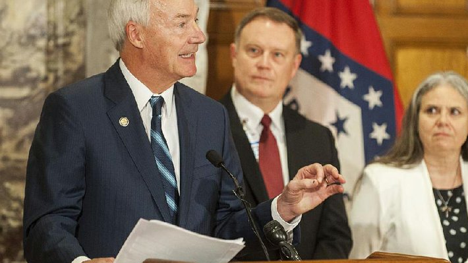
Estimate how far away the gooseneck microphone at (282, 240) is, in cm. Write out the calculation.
Edges: (269, 221), (297, 261)
Physical span across the view ~ 13.3 cm
Span in pixels = sqrt((297 - 269)**2 + (261 - 221)**2) = 49 px
Focal length ~ 1550 px
Distance = focal length * physical span / span in pixels = 1550 * 13.3 / 49 = 420.7 cm
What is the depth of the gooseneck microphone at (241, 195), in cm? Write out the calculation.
Edges: (207, 151), (270, 260)
Physical span across the view ~ 35.2 cm
Span in pixels = sqrt((270 - 207)**2 + (260 - 151)**2) = 126 px
Distance = focal length * physical span / span in pixels = 1550 * 35.2 / 126 = 433.0 cm
